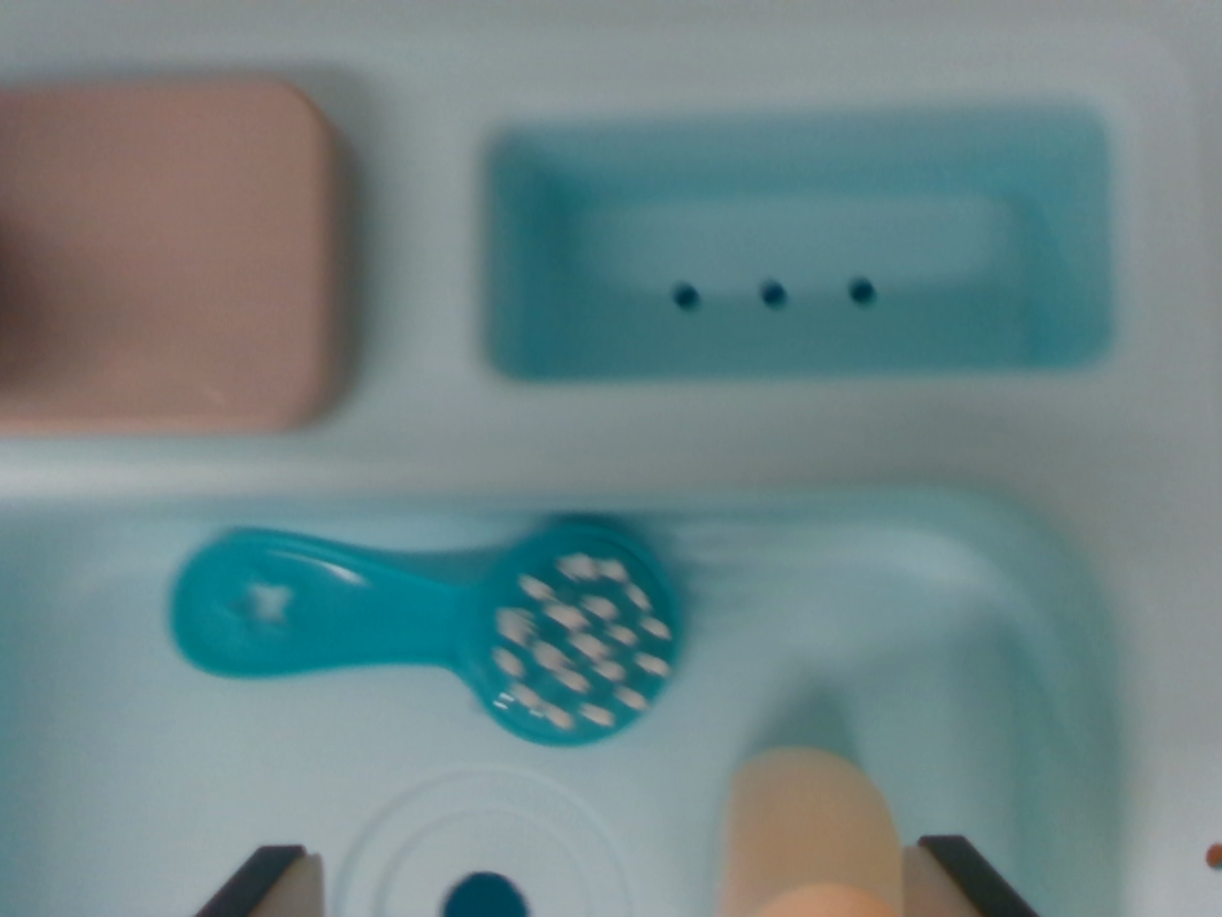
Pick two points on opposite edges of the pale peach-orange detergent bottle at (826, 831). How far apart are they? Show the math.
True span ≈ 2.7 cm
Edges: (728, 831), (896, 831)
Span in the image = 896 − 728 = 168 px
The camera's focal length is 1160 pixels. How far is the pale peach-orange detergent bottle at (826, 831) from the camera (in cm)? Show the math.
Depth = focal length × true span / span in the image = 1160 × 2.7 / 168 = 18.6 cm
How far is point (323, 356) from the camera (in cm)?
16.1
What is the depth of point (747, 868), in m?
0.173
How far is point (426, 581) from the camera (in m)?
0.223
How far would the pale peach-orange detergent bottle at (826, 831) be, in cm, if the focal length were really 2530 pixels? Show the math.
Depth = focal length × true span / span in the image = 2530 × 2.7 / 168 = 40.7 cm
